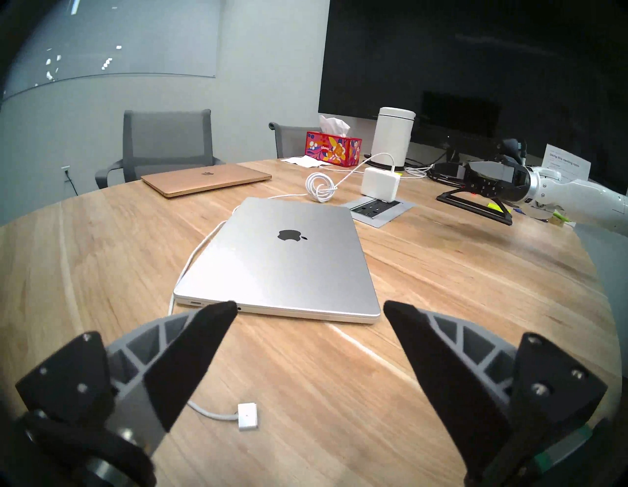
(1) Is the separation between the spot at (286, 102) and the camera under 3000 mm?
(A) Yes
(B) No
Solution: (A) Yes
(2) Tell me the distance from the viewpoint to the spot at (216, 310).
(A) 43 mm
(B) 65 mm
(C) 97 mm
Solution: (C) 97 mm
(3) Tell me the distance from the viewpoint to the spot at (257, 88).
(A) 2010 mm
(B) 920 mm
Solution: (A) 2010 mm
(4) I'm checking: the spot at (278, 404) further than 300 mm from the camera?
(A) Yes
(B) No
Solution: (B) No
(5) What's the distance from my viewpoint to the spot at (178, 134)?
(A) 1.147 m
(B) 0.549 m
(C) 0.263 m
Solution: (A) 1.147 m
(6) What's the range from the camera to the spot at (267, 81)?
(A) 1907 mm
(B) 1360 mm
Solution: (A) 1907 mm
